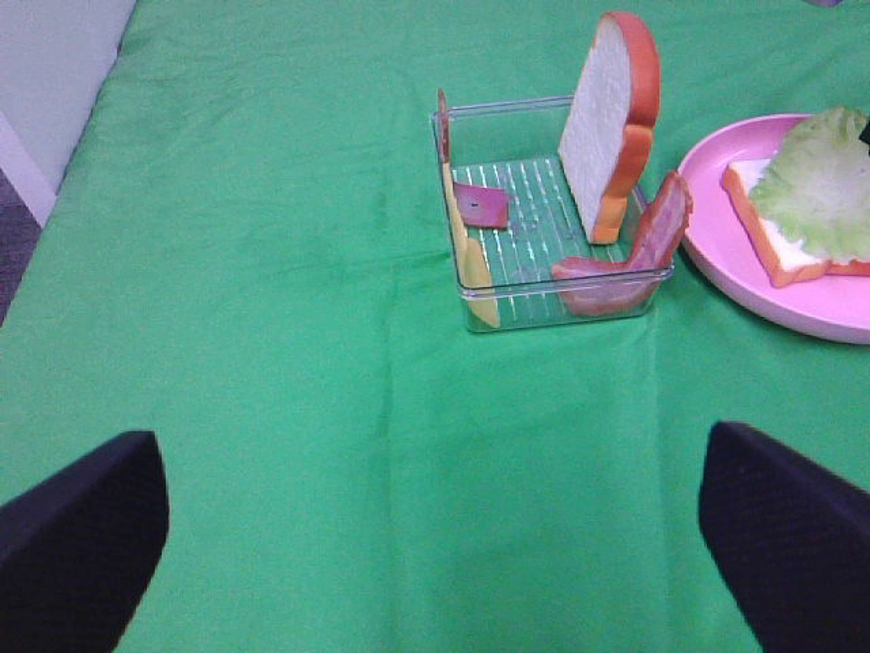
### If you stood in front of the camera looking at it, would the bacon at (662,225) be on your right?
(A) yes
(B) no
B

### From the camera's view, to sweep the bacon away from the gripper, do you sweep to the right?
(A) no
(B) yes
B

